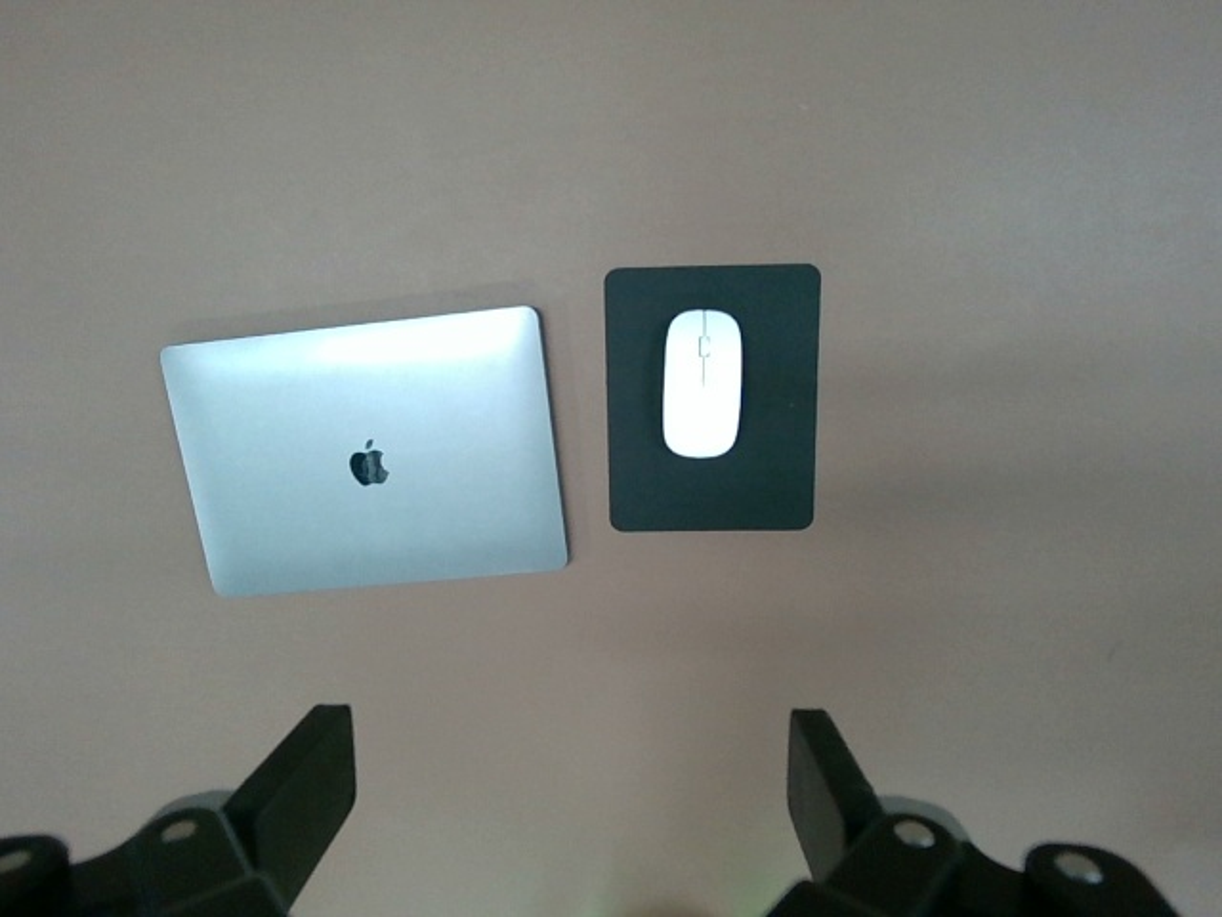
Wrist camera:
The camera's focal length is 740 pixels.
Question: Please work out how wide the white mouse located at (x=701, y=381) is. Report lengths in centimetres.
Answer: 5.8 centimetres

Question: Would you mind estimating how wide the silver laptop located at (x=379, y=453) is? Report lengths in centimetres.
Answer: 21.0 centimetres

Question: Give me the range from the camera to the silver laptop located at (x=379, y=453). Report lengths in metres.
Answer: 0.591 metres

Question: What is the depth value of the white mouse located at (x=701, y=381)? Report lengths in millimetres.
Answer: 554 millimetres

